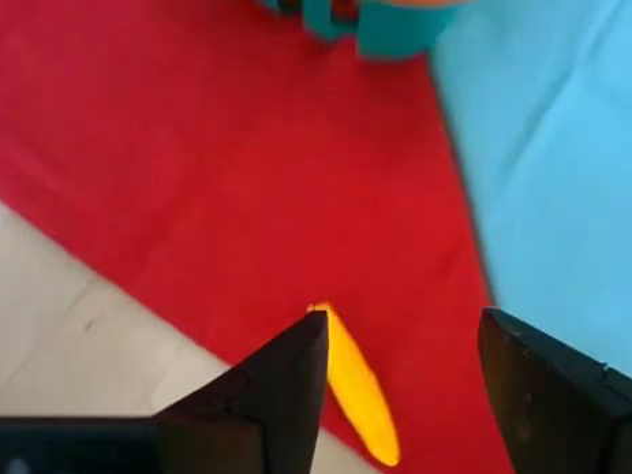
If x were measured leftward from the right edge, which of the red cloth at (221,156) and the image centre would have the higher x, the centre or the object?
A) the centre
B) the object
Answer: B
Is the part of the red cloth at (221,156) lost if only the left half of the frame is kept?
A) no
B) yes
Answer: A
